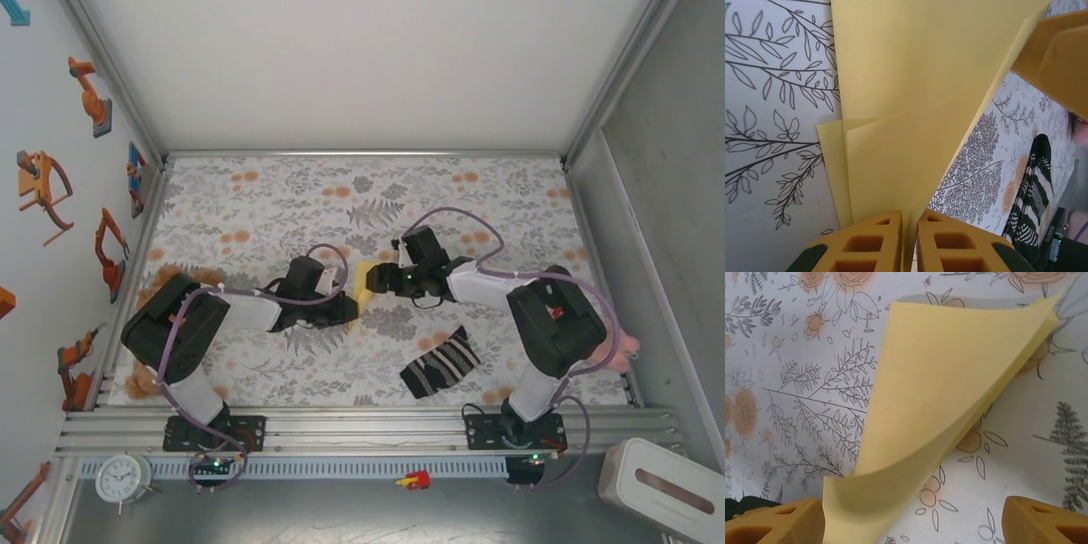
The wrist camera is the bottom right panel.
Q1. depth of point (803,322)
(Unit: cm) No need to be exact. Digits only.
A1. 19

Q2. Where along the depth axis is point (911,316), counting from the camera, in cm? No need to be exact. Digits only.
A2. 13

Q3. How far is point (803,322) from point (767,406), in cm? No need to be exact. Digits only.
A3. 8

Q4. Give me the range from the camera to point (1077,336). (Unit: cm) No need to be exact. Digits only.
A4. 10

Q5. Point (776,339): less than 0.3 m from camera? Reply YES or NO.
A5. YES

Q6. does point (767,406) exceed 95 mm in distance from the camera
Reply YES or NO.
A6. YES

